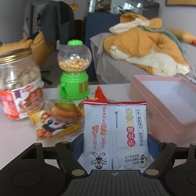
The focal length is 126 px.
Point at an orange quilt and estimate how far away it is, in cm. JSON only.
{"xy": [147, 52], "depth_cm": 83.6}
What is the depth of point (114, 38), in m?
0.947
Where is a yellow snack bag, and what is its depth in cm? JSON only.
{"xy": [52, 126], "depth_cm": 19.2}
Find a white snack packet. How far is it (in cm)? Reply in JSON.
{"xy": [115, 136], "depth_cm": 12.9}
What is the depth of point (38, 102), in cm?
23.9
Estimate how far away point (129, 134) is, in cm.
13.0
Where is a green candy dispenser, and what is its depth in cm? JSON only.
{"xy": [73, 72], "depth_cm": 28.2}
